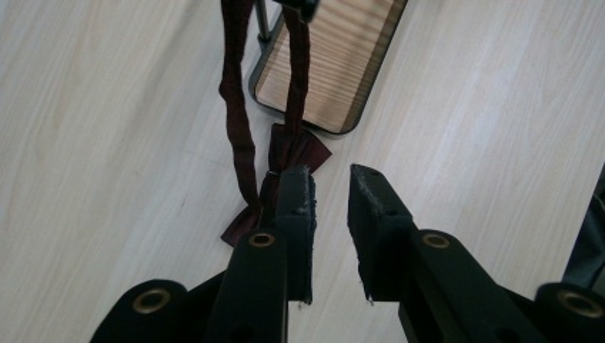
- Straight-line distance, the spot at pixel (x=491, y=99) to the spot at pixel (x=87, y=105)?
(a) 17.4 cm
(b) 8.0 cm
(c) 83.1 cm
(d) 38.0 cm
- (d) 38.0 cm
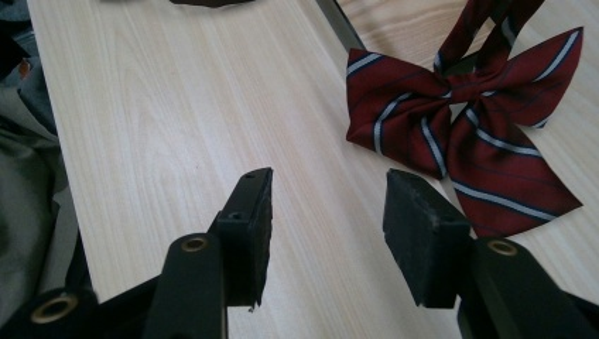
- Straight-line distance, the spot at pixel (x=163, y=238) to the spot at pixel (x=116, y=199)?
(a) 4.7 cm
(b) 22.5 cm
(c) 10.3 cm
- (a) 4.7 cm
